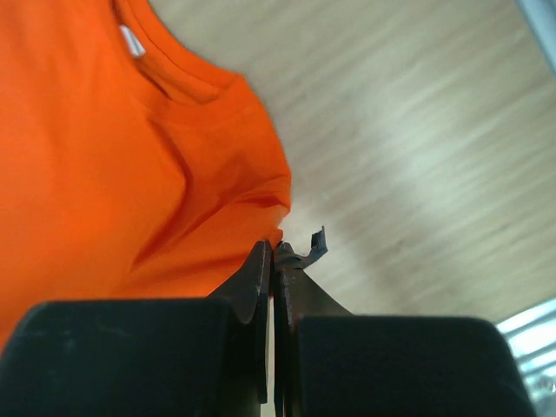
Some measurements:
1. Need to know the nearer one: point 32,245 or point 313,103.
Options: point 32,245 | point 313,103
point 313,103
2. Q: distance between point 76,82 and point 191,75?
Options: 7.3 cm | 11.2 cm
11.2 cm
3. How far apart, point to point, are point 373,43 and point 228,109?
Options: 13.6 cm | 8.0 cm
13.6 cm
